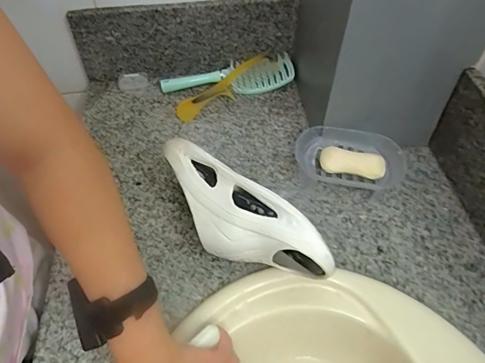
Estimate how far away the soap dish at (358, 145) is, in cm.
58.8
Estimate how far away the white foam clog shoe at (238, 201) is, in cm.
49.8
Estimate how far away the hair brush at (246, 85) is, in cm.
74.1
